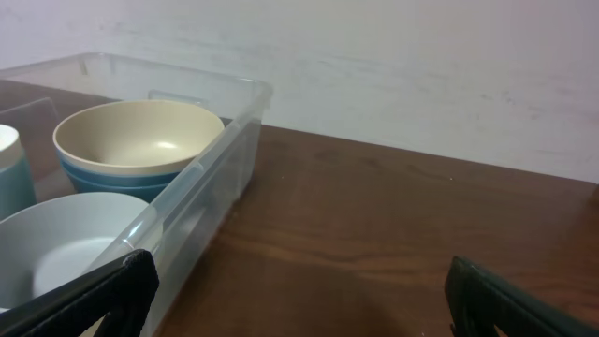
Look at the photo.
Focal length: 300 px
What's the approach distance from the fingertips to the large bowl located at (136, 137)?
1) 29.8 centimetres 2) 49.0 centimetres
1

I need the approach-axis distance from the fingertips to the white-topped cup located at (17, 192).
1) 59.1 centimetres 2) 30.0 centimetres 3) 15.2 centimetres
3

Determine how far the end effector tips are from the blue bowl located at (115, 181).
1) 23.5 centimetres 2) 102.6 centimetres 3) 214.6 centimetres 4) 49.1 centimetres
1

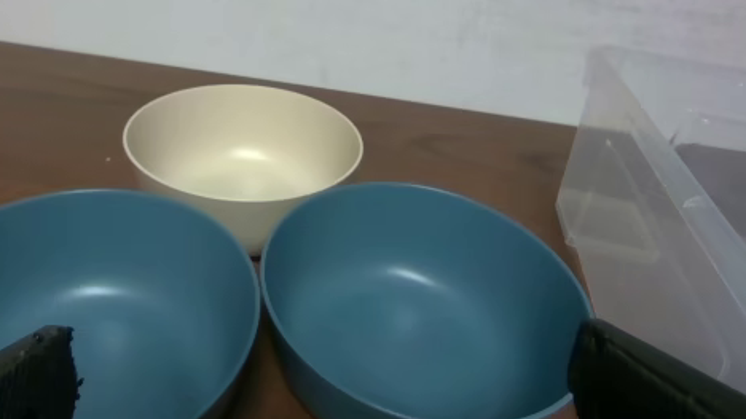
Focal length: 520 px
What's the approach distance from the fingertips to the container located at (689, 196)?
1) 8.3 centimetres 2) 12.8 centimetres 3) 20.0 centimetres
2

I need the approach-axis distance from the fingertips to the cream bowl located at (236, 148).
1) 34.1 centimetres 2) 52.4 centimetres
1

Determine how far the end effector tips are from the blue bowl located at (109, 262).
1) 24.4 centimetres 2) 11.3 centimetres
1

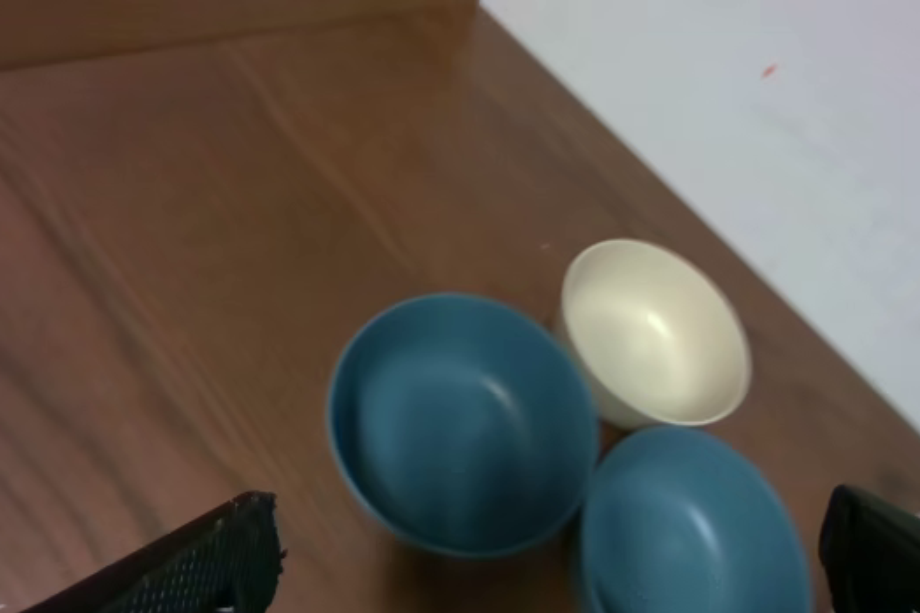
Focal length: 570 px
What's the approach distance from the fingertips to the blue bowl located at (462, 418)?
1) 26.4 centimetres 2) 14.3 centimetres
1

